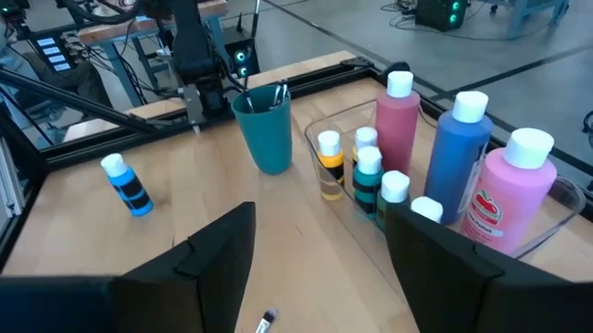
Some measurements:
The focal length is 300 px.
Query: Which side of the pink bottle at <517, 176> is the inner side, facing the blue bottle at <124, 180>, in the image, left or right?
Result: Left.
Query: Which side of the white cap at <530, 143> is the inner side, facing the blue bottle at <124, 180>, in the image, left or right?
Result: Left.
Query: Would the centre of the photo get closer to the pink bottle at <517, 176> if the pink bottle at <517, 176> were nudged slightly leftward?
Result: Yes.
